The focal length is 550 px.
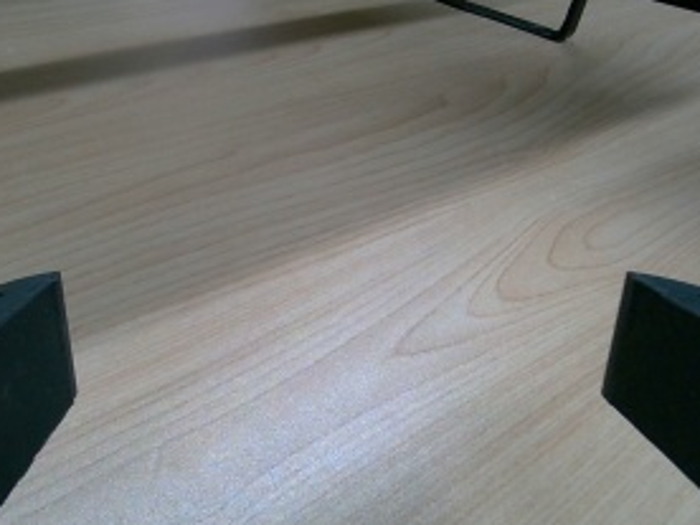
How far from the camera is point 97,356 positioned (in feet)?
0.42

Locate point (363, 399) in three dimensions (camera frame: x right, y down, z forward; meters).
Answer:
(0.003, 0.032, 0.132)

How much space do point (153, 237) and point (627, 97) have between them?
0.25 m

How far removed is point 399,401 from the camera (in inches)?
5.20

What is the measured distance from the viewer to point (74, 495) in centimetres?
10.3

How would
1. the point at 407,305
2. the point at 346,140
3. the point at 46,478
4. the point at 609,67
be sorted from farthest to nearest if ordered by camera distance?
the point at 609,67 > the point at 346,140 > the point at 407,305 > the point at 46,478

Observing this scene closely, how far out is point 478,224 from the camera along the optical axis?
0.19 meters

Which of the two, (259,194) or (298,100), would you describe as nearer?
(259,194)

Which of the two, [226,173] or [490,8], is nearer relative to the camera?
[226,173]

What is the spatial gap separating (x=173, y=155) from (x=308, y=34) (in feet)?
0.54

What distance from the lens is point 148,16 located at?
330 mm

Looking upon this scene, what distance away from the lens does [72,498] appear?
4.06 inches

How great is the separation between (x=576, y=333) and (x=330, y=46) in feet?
0.75

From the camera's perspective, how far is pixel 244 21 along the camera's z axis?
338mm

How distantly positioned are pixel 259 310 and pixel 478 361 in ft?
0.19

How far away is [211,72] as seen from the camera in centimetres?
27.4

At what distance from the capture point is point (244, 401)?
126 millimetres

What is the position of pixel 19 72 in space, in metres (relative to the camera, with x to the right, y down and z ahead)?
(-0.164, -0.095, 0.252)

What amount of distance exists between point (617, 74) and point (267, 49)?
7.63 inches

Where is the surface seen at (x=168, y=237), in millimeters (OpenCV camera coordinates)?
(-57, -8, 166)

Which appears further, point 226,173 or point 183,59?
point 183,59

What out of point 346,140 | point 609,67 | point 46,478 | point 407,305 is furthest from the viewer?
point 609,67

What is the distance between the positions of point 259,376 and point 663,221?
6.04 inches
